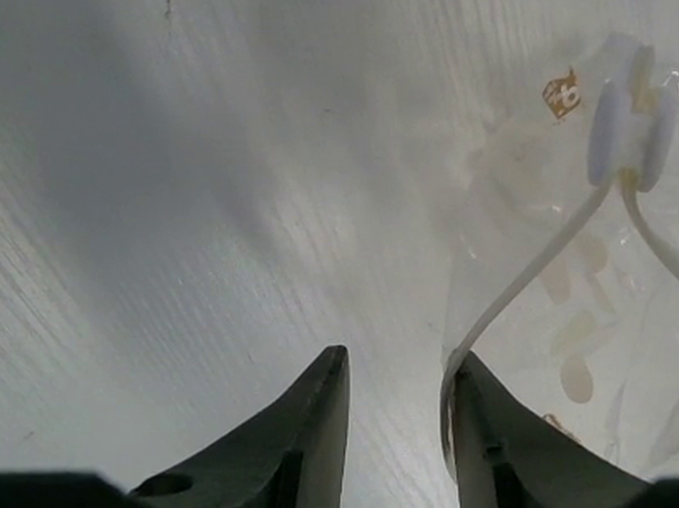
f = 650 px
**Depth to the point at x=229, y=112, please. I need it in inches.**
7.3in

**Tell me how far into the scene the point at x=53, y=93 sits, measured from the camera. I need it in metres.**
0.171m

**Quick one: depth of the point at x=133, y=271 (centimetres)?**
19.3cm

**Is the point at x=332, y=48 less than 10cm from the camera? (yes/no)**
no

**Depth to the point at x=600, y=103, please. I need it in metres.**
0.220m

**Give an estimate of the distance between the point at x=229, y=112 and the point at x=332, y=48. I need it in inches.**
1.4in

